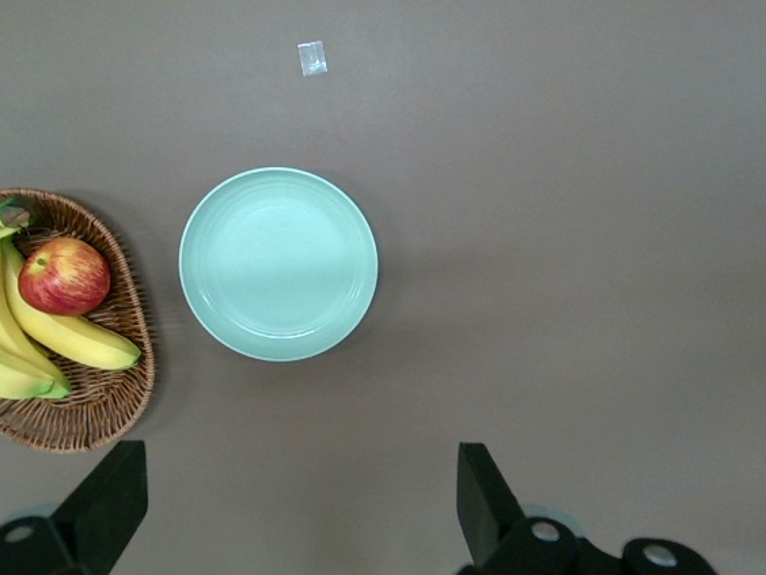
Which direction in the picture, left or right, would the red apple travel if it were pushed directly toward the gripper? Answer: right
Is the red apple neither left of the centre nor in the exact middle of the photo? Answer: no
